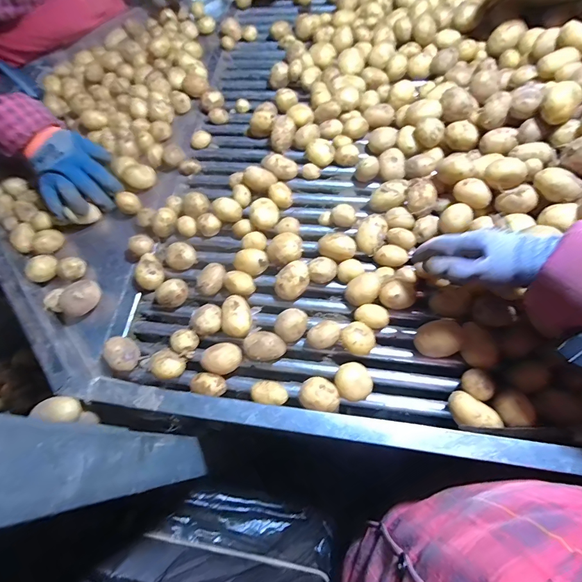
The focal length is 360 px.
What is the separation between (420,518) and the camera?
0.35 metres

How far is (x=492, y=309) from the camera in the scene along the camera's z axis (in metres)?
0.43

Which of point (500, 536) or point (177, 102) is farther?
point (177, 102)

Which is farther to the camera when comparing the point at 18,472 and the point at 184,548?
the point at 184,548

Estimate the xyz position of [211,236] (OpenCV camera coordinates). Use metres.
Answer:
(-0.126, -0.085, 0.567)

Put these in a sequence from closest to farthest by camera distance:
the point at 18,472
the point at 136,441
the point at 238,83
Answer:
the point at 18,472
the point at 136,441
the point at 238,83

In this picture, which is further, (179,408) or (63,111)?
(63,111)

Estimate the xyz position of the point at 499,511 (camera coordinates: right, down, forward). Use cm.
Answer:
(14.8, 15.6, 25.4)

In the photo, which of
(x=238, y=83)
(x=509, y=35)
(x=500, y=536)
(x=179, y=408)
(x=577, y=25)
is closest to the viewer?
(x=500, y=536)

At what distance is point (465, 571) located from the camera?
22.5 centimetres

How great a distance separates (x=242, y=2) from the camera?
80.0cm

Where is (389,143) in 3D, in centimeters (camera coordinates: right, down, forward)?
(16.0, -24.0, 58.5)

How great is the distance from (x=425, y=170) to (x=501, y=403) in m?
0.33

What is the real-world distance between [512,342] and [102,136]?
2.410 feet

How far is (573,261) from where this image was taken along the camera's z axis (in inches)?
11.59

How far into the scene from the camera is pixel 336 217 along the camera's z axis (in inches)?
21.25

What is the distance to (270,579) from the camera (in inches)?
15.44

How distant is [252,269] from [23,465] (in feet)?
1.22

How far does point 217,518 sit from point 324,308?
0.33 meters

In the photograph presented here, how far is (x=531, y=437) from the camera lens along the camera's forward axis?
369mm

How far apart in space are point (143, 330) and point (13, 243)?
0.28m

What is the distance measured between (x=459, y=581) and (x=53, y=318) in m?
0.56

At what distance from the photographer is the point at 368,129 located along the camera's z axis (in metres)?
0.60
